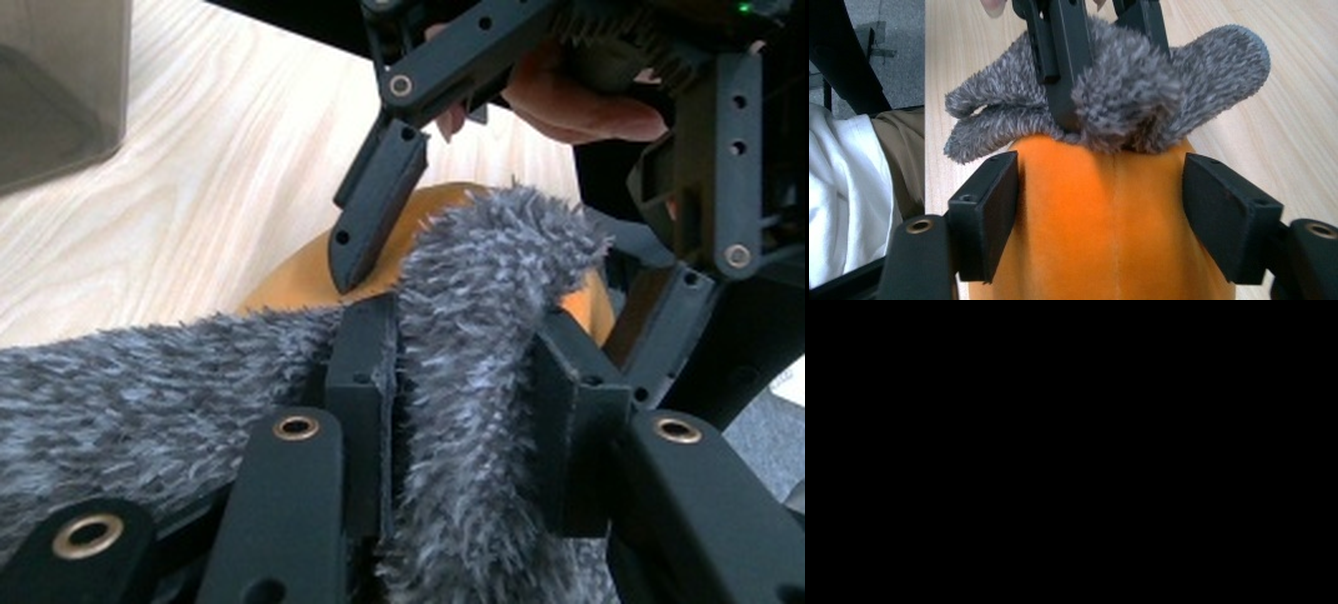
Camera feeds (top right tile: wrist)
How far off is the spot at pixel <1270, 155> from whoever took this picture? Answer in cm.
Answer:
21.6 cm
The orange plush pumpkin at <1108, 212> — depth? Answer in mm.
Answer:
95 mm
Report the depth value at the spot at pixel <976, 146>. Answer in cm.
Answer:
12.0 cm
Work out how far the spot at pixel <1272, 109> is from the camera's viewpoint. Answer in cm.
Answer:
23.6 cm
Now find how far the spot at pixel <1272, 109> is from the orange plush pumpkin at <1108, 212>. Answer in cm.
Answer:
22.3 cm
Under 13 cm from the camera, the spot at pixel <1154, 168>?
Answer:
yes
